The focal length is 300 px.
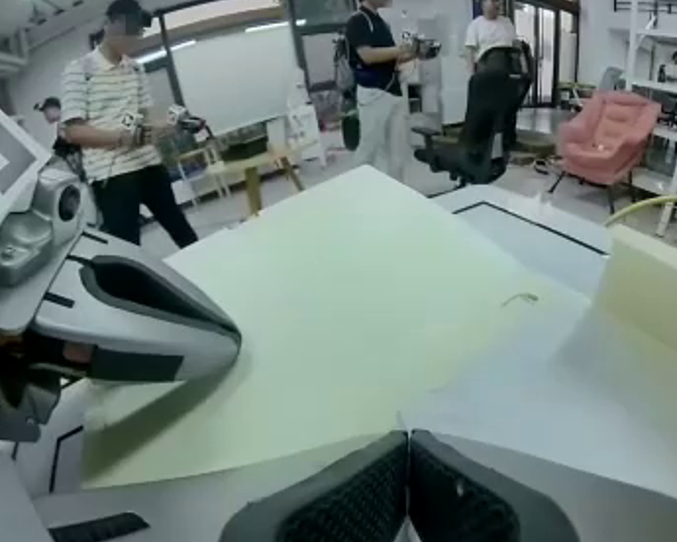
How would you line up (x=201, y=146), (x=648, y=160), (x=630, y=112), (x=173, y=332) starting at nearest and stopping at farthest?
(x=173, y=332) → (x=630, y=112) → (x=648, y=160) → (x=201, y=146)

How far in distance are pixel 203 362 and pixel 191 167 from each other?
4.12 m

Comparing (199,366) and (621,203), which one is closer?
(199,366)

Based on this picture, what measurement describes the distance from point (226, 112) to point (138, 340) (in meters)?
4.32

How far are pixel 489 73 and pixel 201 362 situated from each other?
5.364ft

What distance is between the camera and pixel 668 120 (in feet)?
5.06

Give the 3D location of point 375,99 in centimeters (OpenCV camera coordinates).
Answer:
(18.6, -105.3, 170.8)

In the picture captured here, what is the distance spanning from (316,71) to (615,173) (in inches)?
147.68

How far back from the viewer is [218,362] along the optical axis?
0.569 feet

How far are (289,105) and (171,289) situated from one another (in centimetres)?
393.4

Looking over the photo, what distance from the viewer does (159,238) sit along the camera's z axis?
10.343ft

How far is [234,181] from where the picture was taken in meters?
3.79

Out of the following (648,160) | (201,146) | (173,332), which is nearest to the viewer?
(173,332)

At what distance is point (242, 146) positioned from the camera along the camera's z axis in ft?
4.39

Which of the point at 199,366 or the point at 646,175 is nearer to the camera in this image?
the point at 199,366

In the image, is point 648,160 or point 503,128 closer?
point 503,128

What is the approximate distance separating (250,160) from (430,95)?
3.37 m

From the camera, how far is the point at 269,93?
3733 millimetres

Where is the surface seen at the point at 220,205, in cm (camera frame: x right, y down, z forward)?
(-136.8, -75.6, 347.1)

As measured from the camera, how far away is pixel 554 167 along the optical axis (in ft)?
7.85

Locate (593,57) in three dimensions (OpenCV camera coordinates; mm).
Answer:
(5175, -4955, 4278)

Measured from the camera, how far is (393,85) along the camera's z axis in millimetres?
1667

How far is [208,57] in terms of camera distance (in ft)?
10.91
